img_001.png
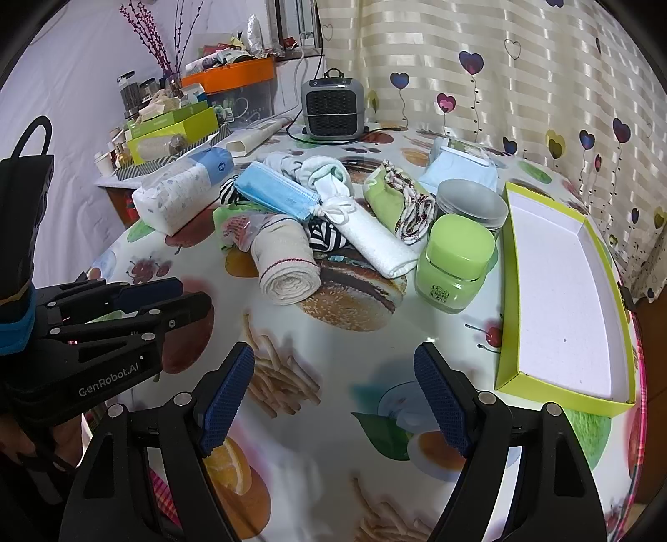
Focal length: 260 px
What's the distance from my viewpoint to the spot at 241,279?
approximately 0.227 metres
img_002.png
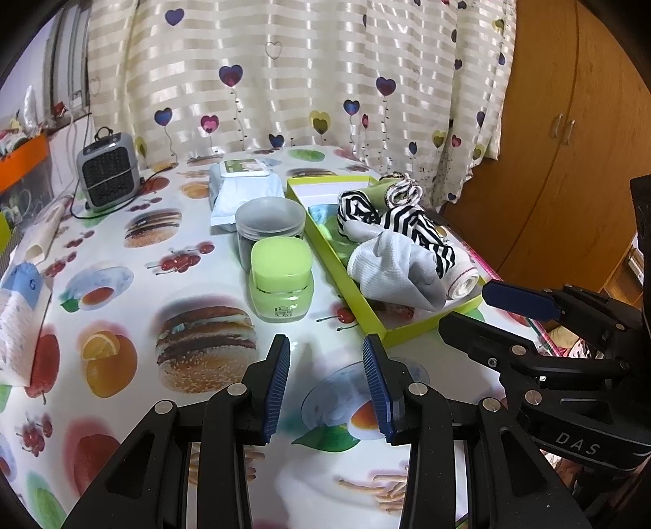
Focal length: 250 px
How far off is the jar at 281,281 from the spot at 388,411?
approximately 0.127 metres
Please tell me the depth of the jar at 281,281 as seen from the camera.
approximately 0.179 metres
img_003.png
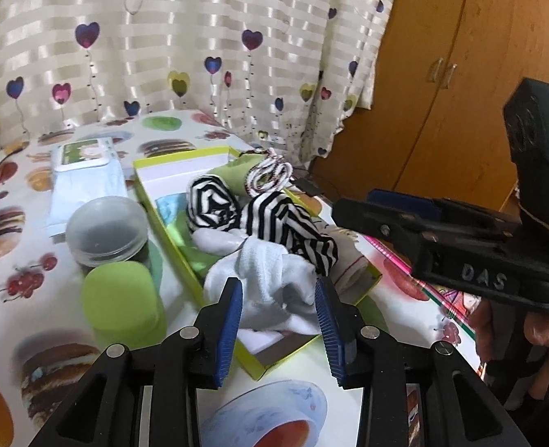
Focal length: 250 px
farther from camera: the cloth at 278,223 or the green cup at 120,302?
the cloth
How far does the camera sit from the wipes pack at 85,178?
approximately 0.190 metres
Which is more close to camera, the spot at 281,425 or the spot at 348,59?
the spot at 281,425
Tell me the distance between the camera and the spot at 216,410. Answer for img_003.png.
approximately 0.134 metres
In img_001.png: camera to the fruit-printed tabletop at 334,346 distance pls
approximately 0.179 metres
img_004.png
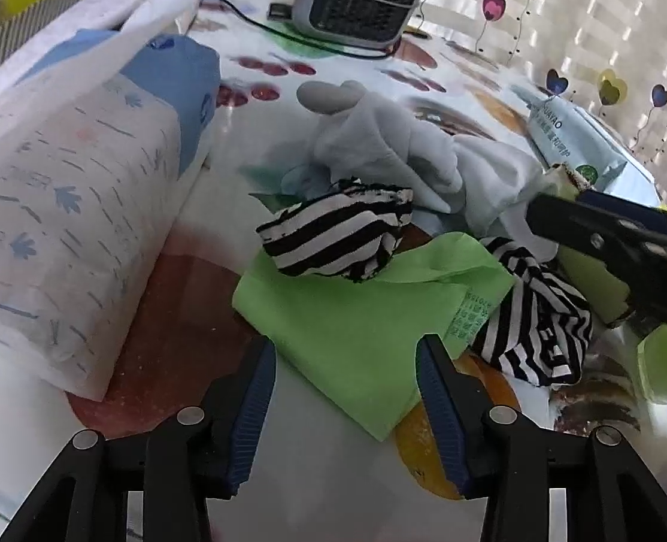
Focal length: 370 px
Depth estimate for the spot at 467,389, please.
approximately 0.088 metres
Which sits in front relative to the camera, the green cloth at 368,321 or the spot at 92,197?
the spot at 92,197
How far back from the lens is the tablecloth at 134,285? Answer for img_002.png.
approximately 0.219 metres
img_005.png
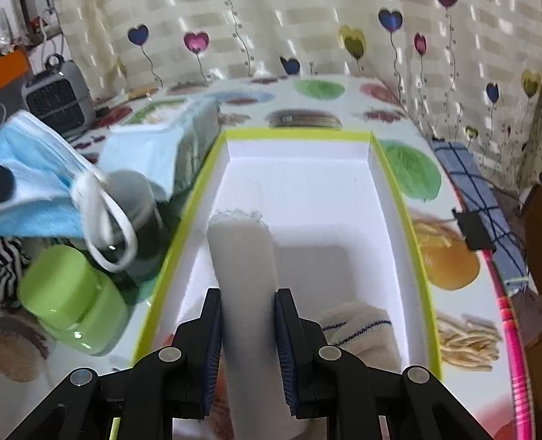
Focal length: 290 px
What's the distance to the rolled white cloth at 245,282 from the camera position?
approximately 0.111 metres
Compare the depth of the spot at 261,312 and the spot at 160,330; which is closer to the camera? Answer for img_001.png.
the spot at 160,330
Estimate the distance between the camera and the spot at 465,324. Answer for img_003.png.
approximately 0.233 metres
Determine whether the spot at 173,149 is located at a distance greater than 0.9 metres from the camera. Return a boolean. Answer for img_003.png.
false
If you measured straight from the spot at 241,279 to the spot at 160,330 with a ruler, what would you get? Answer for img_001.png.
approximately 0.121 metres
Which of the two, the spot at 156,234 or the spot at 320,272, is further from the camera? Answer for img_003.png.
the spot at 156,234
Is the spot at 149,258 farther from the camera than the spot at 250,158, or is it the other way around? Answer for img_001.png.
the spot at 250,158
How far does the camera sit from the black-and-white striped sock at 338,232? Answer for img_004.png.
approximately 0.122 metres
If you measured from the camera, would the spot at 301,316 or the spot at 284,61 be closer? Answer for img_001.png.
the spot at 301,316
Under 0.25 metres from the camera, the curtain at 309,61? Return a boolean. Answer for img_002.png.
false
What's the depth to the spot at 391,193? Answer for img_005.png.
approximately 0.217 metres
